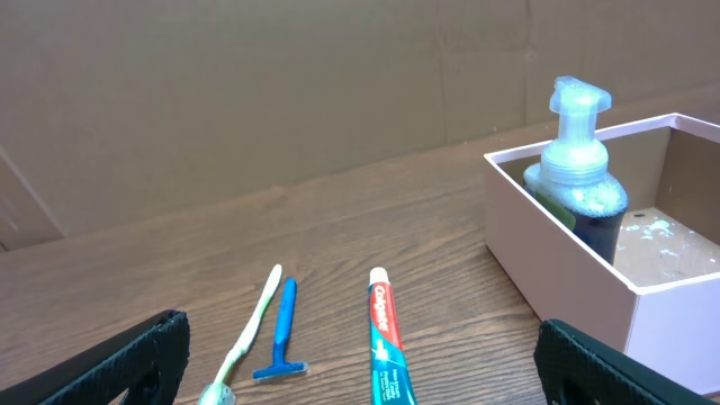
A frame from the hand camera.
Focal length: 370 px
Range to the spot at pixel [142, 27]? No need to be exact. 48cm
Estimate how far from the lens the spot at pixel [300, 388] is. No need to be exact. 28cm
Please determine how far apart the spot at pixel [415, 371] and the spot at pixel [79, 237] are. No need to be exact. 60cm
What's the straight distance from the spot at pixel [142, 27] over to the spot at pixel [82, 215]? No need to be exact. 32cm
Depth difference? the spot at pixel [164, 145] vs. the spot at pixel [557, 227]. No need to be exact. 32cm
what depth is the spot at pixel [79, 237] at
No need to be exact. 59cm
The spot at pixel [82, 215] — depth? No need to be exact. 58cm
